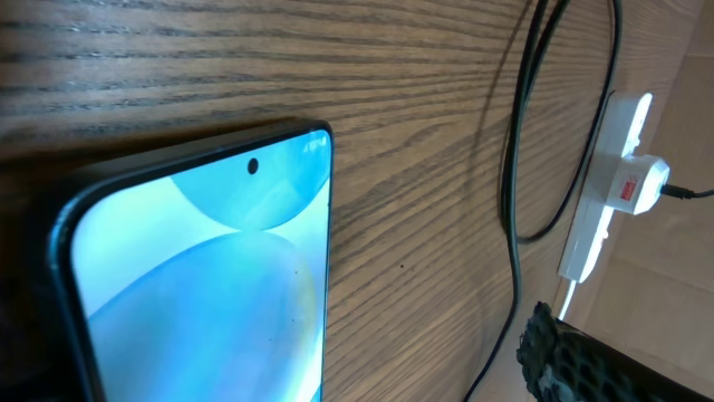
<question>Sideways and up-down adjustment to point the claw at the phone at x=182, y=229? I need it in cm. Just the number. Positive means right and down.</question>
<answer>[-3.5, -3.5]</answer>
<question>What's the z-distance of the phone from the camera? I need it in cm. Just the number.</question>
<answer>7.4</answer>
